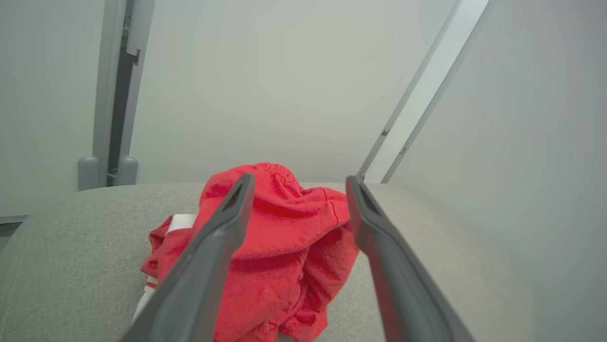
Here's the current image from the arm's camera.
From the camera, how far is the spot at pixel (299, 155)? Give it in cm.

93.1 cm.

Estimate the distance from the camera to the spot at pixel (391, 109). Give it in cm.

112.0 cm.

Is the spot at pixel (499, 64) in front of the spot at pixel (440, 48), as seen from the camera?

Yep.

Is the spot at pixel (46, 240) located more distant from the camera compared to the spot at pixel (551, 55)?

Nope.

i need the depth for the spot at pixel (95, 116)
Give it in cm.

48.1 cm.

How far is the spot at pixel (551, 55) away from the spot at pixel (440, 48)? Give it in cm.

40.4 cm.

